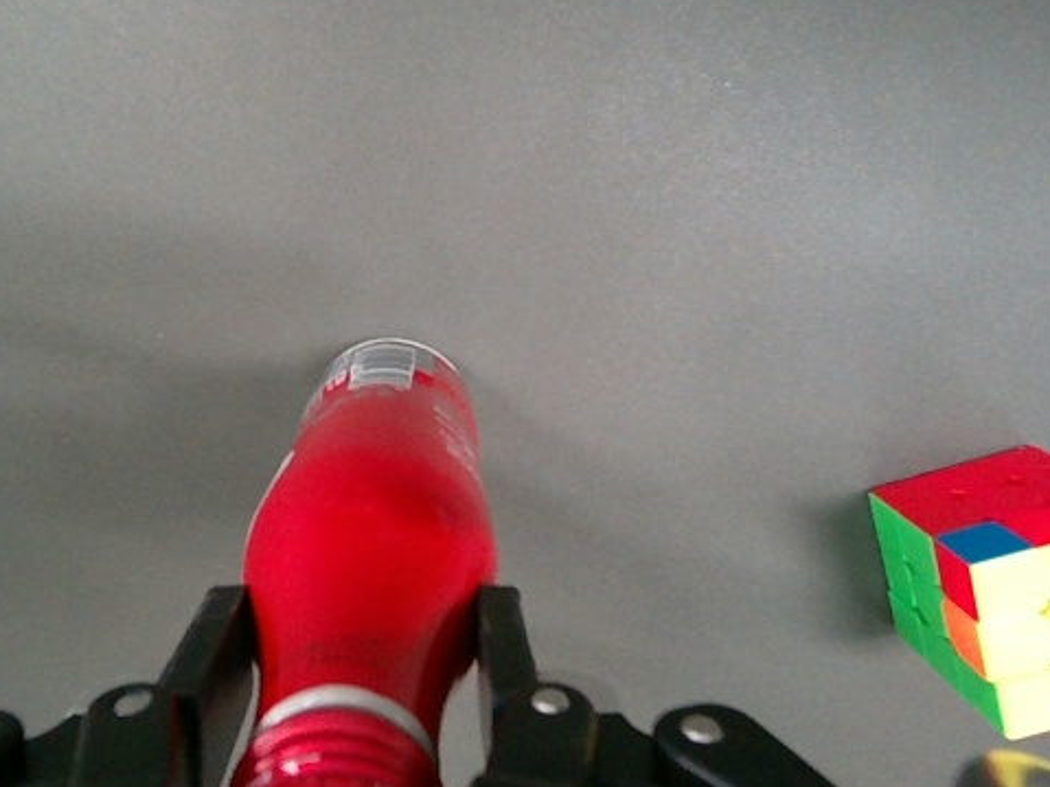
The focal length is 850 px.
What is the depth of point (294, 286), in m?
0.270
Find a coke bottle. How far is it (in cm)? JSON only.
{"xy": [369, 527], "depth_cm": 15.3}
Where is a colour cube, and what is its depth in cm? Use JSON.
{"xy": [991, 586], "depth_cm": 23.2}
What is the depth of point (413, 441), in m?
0.185
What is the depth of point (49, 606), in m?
0.295
